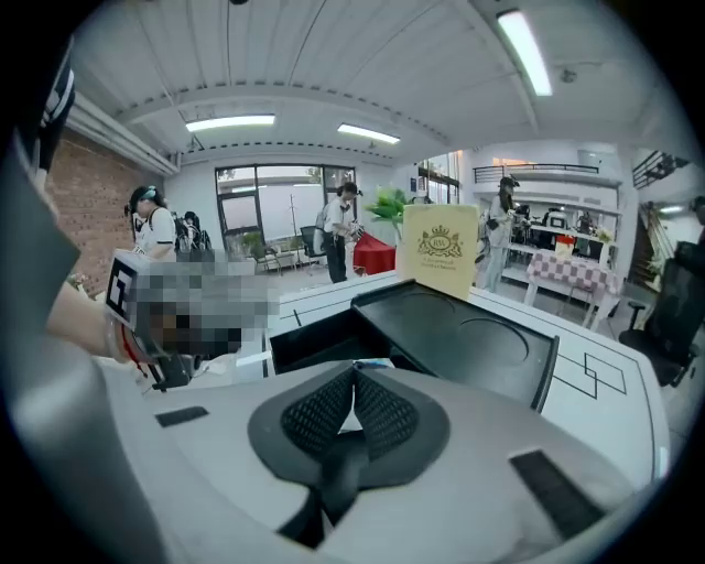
Query: Depth to the spot at (436, 152), please. Roughly is fine. Write numbers in words.
Result: three hundred thirty centimetres
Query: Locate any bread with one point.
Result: not found
